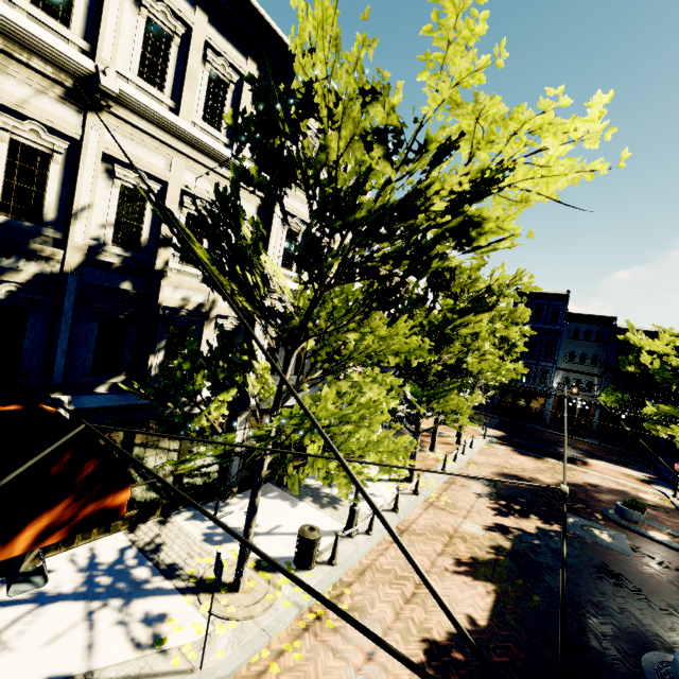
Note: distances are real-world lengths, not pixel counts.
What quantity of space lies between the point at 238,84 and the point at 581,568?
18240 millimetres

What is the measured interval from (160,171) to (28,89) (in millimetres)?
2448

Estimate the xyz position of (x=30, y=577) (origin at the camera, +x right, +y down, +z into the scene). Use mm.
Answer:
(-6369, 4905, 6992)

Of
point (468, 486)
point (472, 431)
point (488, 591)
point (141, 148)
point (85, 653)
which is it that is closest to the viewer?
point (85, 653)

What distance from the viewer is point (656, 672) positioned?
7367 mm

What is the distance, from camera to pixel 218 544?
29.4 feet

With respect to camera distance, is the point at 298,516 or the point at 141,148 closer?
the point at 141,148

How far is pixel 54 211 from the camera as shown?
22.3 feet

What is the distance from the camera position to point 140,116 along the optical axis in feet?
24.7

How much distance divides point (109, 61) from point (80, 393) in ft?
23.1

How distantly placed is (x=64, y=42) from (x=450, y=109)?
23.7 ft

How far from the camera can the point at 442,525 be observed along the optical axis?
39.9 ft

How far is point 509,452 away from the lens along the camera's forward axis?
23312mm

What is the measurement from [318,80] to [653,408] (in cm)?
2545

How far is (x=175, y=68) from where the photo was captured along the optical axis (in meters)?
8.20

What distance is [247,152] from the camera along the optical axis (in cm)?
1018

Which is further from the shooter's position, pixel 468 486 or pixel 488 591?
pixel 468 486

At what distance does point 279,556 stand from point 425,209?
9.03 m

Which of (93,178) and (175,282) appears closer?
(93,178)

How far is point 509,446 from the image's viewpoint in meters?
25.0

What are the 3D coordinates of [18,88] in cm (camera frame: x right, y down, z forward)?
(-570, -445, 603)

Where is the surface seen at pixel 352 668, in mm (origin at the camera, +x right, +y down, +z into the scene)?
(251, 6239, 6430)

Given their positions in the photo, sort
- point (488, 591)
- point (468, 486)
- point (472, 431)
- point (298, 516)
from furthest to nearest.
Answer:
point (472, 431) → point (468, 486) → point (298, 516) → point (488, 591)
